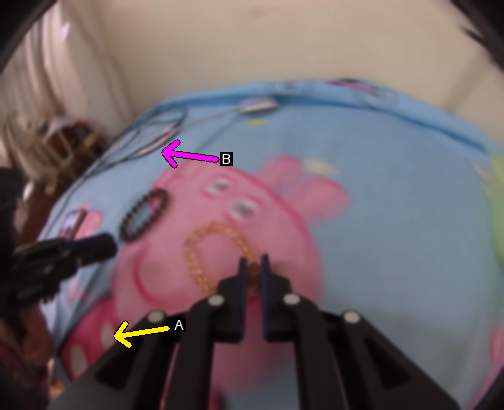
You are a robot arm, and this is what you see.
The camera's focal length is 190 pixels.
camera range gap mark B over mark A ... 178 mm
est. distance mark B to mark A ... 268 mm
